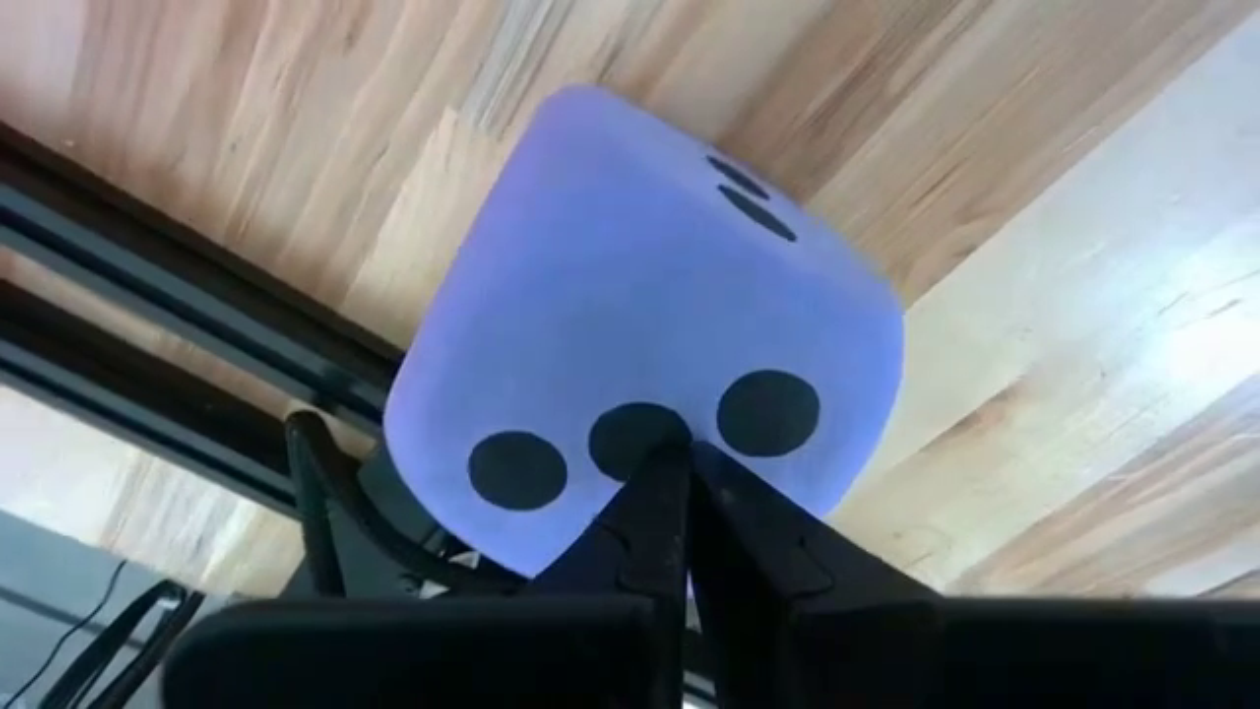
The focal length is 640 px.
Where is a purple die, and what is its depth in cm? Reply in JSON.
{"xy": [658, 314], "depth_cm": 9.7}
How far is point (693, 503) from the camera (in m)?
0.09
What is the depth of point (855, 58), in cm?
14.4
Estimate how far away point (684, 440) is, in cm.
10.6
